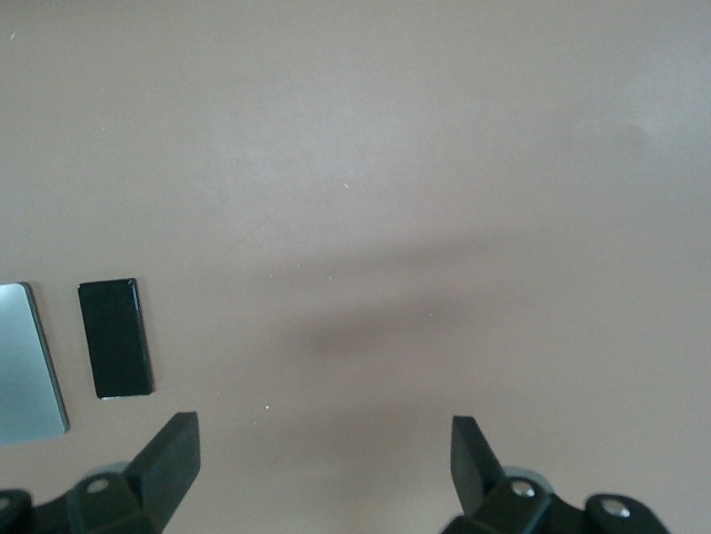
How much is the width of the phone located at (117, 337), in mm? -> That'd be about 76 millimetres.
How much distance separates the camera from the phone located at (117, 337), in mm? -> Roughly 558 millimetres.
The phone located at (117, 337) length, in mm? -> That's around 159 millimetres.
